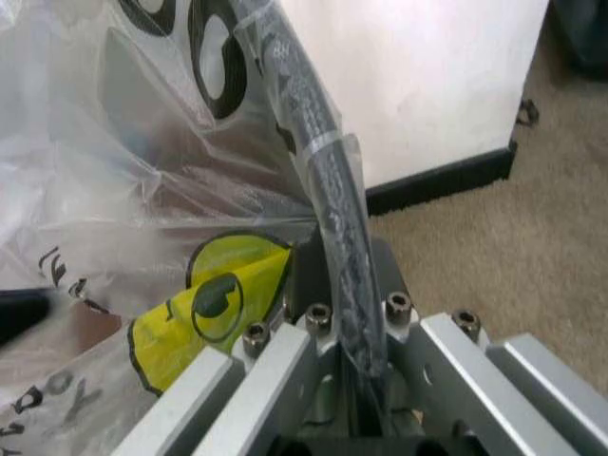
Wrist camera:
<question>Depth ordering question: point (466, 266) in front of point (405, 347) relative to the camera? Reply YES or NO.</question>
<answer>NO.</answer>
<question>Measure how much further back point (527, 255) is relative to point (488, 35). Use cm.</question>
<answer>Point (527, 255) is 5.9 centimetres farther back.</answer>
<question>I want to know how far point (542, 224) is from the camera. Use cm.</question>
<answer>Somewhere near 46.8 centimetres.</answer>
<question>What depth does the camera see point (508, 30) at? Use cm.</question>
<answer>I'd estimate 38.9 centimetres.</answer>
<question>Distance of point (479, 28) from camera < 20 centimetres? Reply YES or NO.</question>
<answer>NO.</answer>
